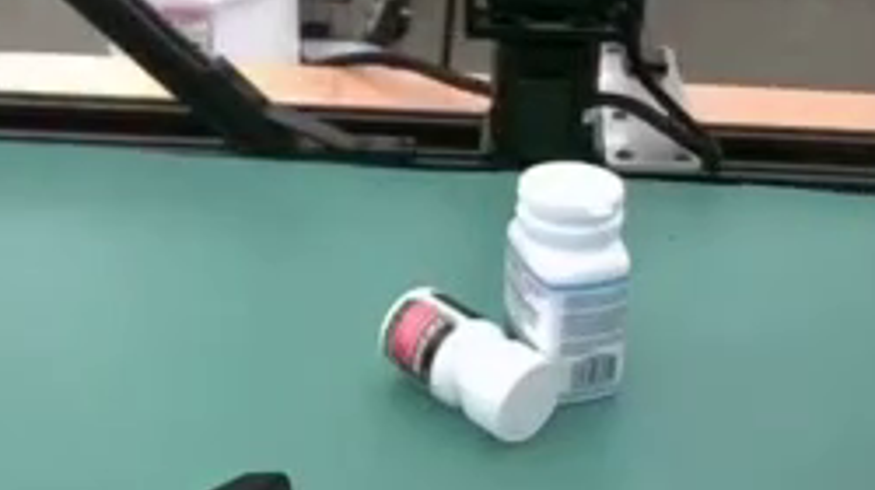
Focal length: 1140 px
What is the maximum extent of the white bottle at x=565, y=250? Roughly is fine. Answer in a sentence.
It's 0.09 m long.
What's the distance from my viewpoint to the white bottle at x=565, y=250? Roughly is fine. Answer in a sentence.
The white bottle at x=565, y=250 sits about 0.41 m away.
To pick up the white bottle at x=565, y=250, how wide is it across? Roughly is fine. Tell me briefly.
The white bottle at x=565, y=250: about 0.05 m.
